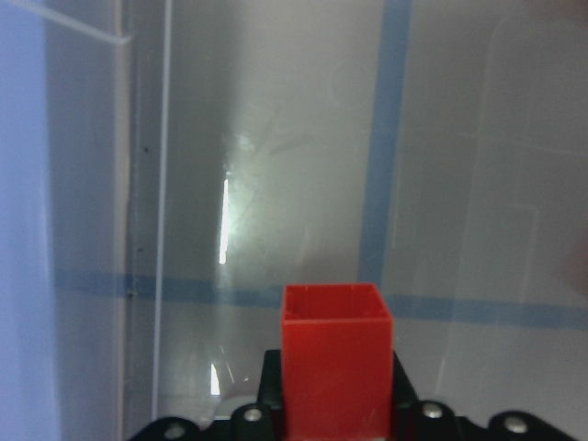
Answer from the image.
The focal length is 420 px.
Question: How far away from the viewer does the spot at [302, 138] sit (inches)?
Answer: 7.1

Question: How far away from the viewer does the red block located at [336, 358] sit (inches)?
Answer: 5.0

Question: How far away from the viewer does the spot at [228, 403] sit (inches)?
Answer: 7.8

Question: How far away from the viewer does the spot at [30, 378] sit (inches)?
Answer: 7.4

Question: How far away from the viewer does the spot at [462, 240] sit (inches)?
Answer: 7.3

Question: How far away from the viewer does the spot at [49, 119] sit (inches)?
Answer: 6.7

